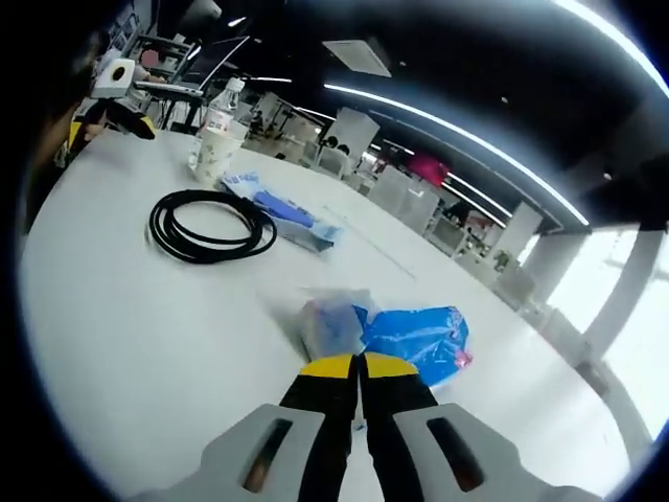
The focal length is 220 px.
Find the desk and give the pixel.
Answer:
[136, 335]

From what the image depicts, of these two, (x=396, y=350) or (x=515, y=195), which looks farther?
(x=515, y=195)

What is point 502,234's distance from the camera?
4.70 m

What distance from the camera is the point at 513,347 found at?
1.307 ft

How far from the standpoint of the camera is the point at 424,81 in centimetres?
255.7

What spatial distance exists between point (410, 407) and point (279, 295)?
15.7 cm

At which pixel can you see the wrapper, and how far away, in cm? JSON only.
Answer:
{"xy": [413, 340], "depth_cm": 14.6}

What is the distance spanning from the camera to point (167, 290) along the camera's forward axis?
0.12m

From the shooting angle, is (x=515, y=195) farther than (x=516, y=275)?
Yes

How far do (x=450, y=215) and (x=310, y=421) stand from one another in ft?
9.12

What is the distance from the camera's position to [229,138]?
254 mm

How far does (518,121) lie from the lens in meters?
2.06

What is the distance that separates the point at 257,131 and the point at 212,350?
5415 mm

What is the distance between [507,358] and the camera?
1.079 feet

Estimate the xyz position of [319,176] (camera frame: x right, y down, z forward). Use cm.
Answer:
(-16.9, -36.3, 97.8)

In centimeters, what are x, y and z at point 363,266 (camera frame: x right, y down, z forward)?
(1.2, 1.8, 35.0)

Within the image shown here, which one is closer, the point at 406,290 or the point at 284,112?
the point at 406,290

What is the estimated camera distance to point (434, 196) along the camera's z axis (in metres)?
1.49

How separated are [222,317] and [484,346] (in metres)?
0.39
